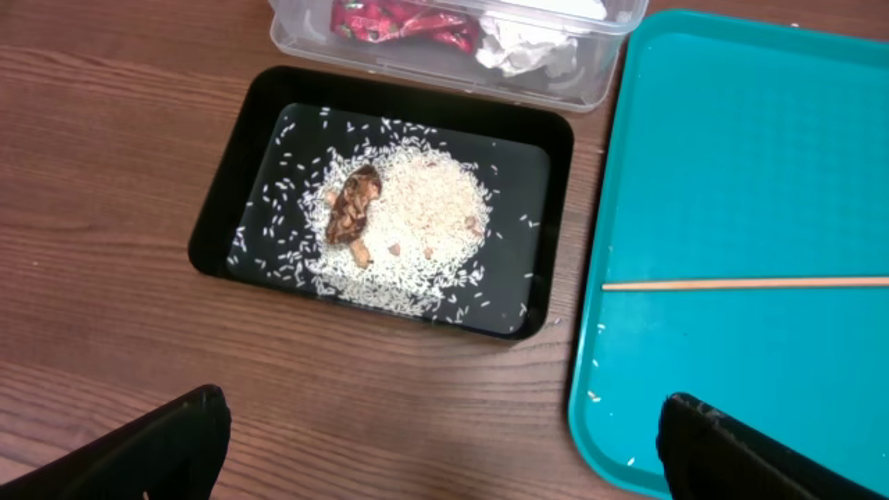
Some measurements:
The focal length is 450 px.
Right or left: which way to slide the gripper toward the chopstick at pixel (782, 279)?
right
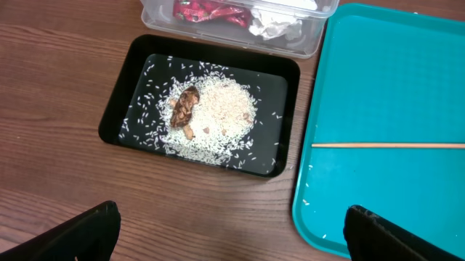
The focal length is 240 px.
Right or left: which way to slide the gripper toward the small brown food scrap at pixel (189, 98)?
left
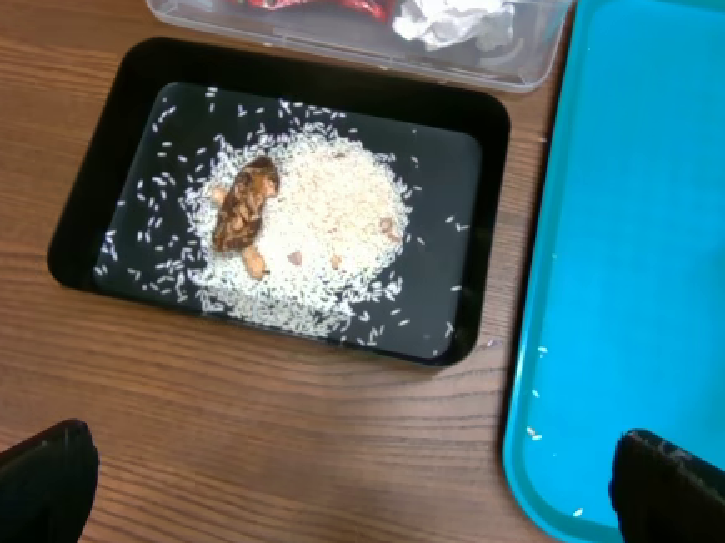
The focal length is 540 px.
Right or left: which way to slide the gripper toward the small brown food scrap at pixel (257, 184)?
left
